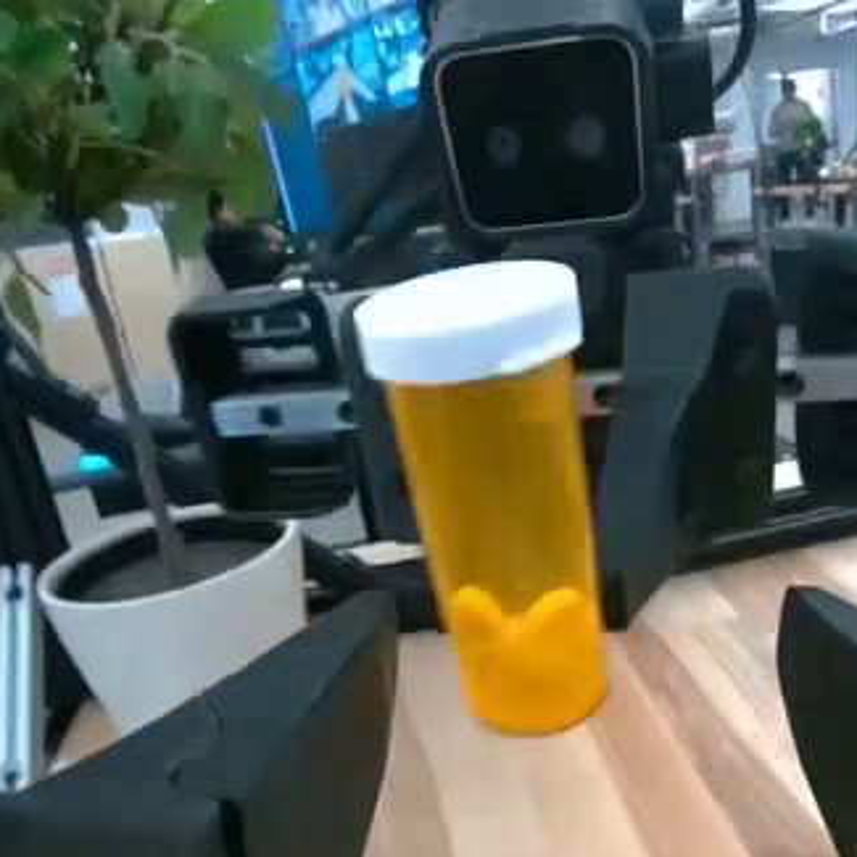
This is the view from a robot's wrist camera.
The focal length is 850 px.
Q: How far does the TCP still need to travel forward to reach the level of the white pot at (164, 644) (cm)? A rough figure will do. Leave out the unit.
A: 27
Q: Work out whether, in its camera frame, the gripper shifts up or down to point straight at the small orange medicine bottle at (468, 330).
A: up
Q: What is the two-direction offset between the gripper axis and the white pot at (164, 644) (cm)? A rough figure will do. Leave out the unit. Use signs: + is right and up.
A: (-18, -17)
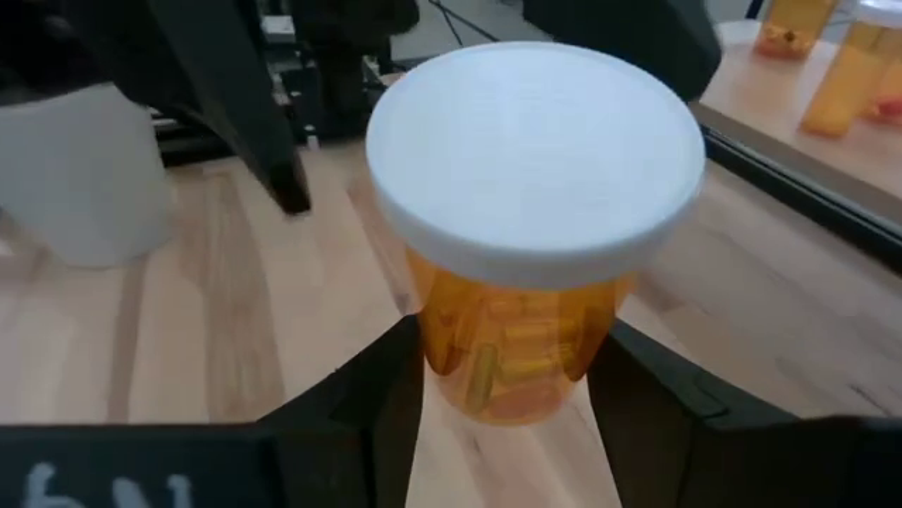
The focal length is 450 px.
Q: How far does the TCP still need to travel forward to reach the level of the small orange bottle at (868, 51) (cm)? A rough figure will do. Leave out the unit.
A: 15
Q: Work out whether, in its camera frame, the gripper shifts up or down to point straight at the white cap at (537, 147).
A: up
Q: What is the two-direction offset between the gripper axis and the small orange bottle at (868, 51) (cm)? A rough figure will do. Leave out the unit. Positive means right and up.
A: (19, 7)
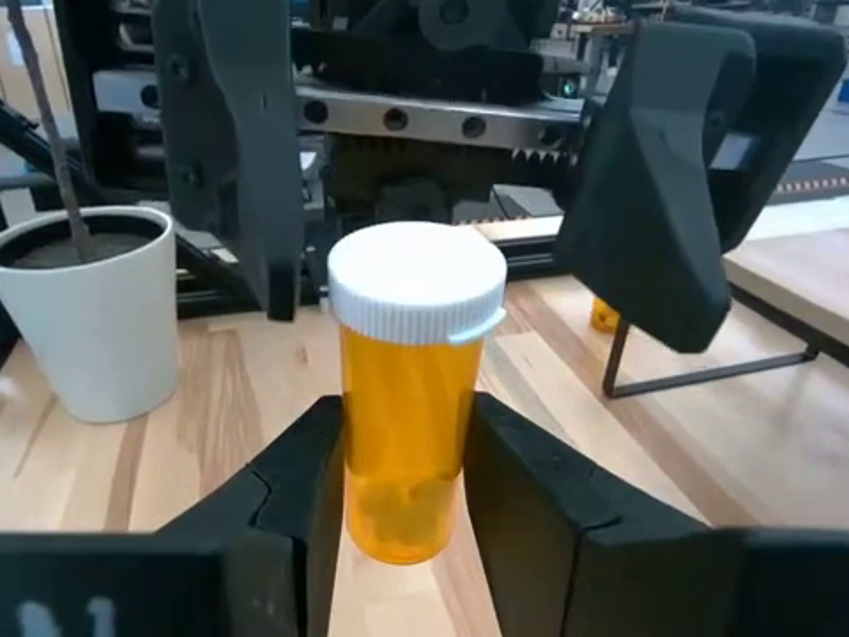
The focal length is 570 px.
Q: How far does the TCP still need to travel forward to reach the level of the white pot at (92, 310) (cm)? A rough figure will do. Leave out the unit.
A: 28
Q: Work out whether, in its camera frame, the gripper shifts up or down to point straight at the white cap at (418, 273).
A: up
